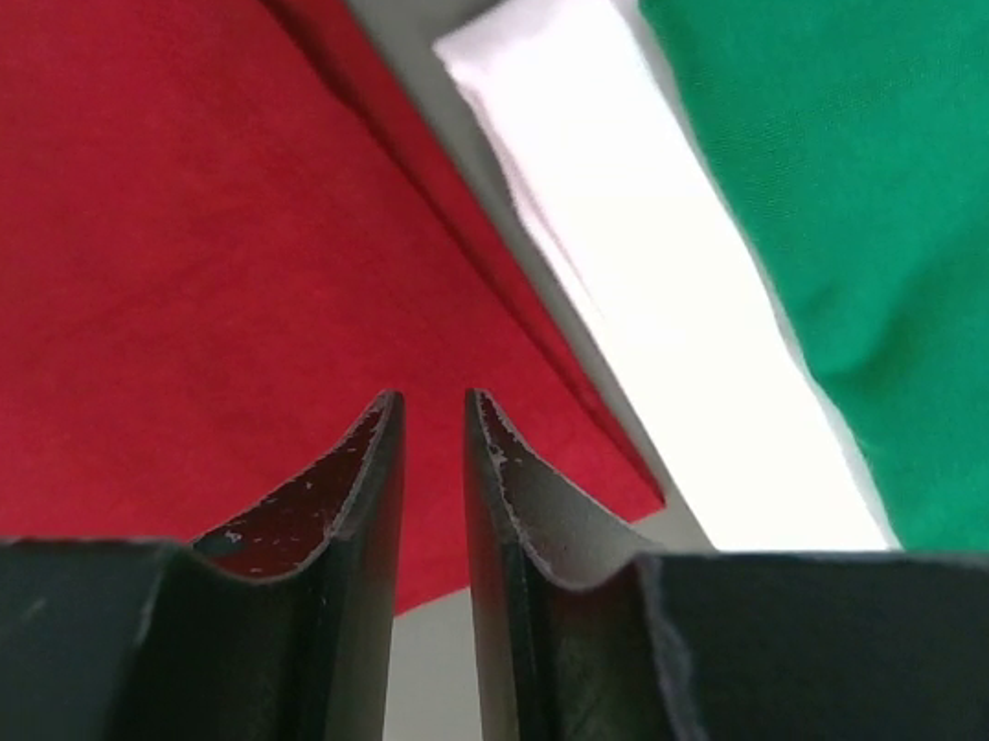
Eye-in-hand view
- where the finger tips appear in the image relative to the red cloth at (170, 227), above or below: below
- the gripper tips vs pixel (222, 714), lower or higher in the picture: higher
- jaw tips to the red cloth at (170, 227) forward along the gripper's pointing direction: 4.3 cm
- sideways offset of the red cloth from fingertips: left by 6.2 cm
